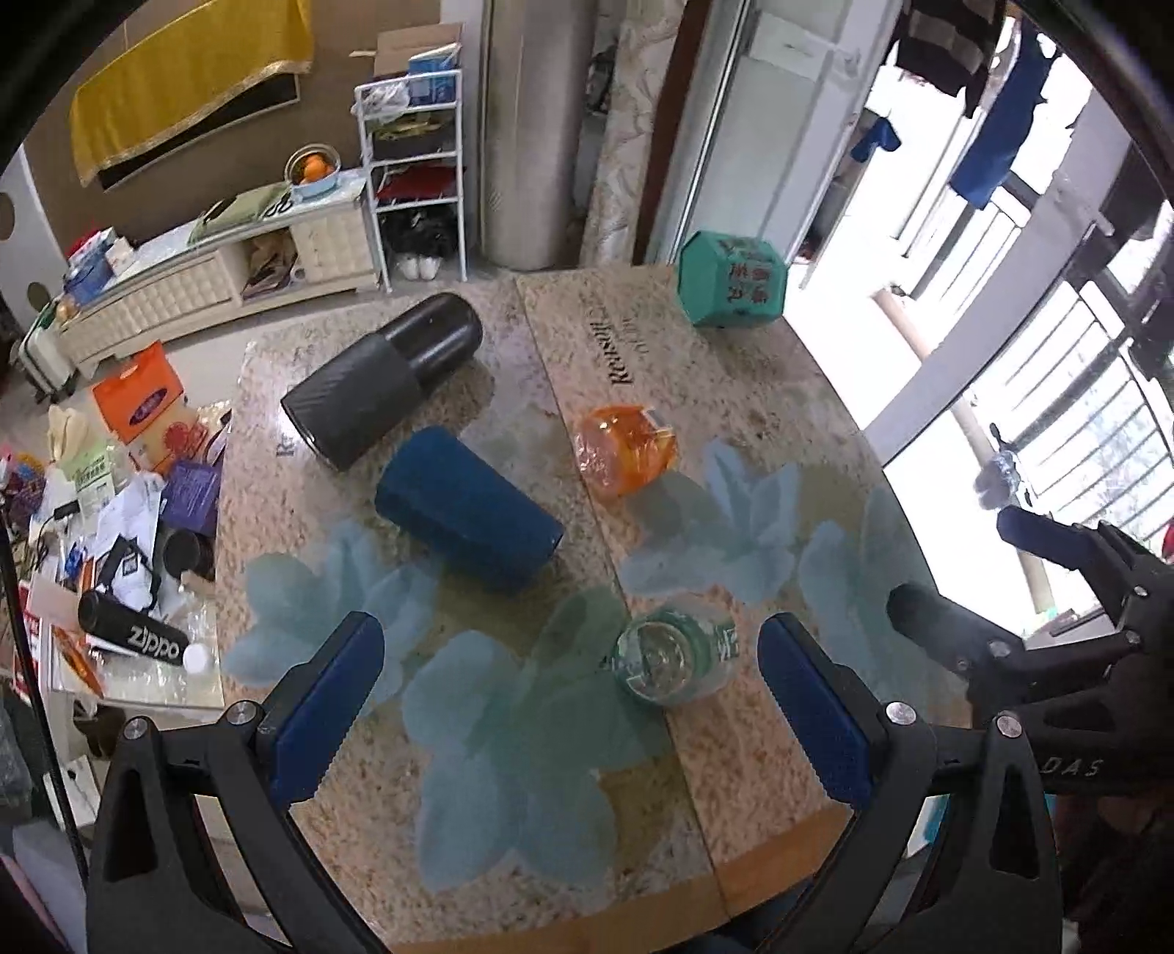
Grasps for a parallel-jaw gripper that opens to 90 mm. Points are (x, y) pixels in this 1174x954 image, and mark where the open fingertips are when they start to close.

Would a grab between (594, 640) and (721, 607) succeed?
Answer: Yes

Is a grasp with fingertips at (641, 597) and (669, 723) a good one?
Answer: Yes

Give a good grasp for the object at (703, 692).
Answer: [[643, 600], [690, 718]]

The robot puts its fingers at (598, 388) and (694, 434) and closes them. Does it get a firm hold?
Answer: No

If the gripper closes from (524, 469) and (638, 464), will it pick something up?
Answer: No

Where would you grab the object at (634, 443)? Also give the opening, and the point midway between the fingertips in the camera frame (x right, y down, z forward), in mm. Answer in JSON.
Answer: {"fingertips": [[569, 428], [679, 470]], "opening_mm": 90, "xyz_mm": [35, -29, 338]}

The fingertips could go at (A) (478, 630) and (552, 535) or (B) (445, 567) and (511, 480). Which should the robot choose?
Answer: B

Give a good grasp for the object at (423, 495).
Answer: [[434, 565], [511, 476]]

